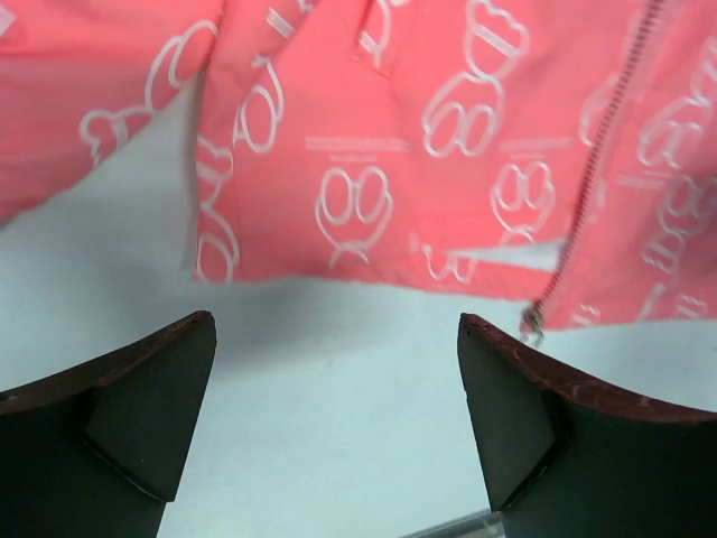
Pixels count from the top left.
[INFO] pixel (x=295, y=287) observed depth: 23.4 cm
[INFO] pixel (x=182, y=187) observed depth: 19.2 cm
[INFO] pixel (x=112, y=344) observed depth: 21.1 cm
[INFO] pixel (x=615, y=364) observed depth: 39.0 cm
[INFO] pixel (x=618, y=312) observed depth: 35.5 cm
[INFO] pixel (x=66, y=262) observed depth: 18.8 cm
